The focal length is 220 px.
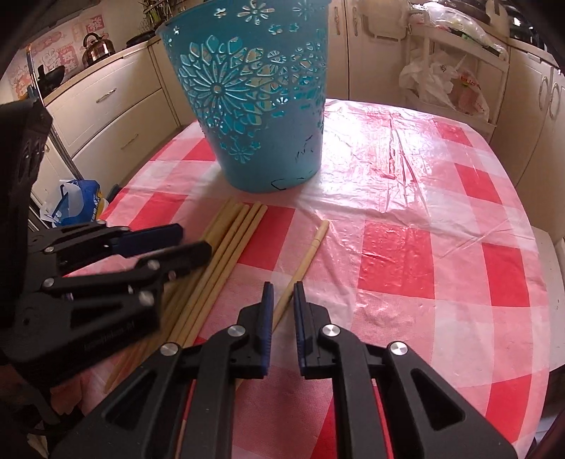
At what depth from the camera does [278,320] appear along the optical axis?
12.1 centimetres

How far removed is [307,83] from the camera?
116 millimetres

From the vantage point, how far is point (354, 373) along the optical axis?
56 mm

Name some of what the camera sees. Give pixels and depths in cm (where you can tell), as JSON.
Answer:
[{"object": "red-and-white checked tablecloth", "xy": [424, 254], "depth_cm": 13.1}, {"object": "teal cut-out basket", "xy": [251, 102], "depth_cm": 11.6}, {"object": "blue-and-white bag", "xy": [76, 205]}]

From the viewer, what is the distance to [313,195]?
0.584 ft

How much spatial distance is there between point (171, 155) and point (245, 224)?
0.19 m

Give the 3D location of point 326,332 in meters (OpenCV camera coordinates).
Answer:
(0.016, 0.037, 0.077)

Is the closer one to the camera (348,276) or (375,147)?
(348,276)

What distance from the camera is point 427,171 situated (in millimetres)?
180

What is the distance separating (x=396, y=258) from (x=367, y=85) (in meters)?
0.95

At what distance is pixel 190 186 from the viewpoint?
0.21m

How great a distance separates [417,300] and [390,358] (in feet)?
0.23

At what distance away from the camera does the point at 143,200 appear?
0.21m

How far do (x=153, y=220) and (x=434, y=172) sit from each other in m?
0.29

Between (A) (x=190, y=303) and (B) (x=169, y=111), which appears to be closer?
(A) (x=190, y=303)

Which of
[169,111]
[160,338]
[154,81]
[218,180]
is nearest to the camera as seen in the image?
[160,338]

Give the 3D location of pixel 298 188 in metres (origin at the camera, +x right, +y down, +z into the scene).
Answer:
(0.012, -0.042, 0.185)

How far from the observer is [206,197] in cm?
19.4
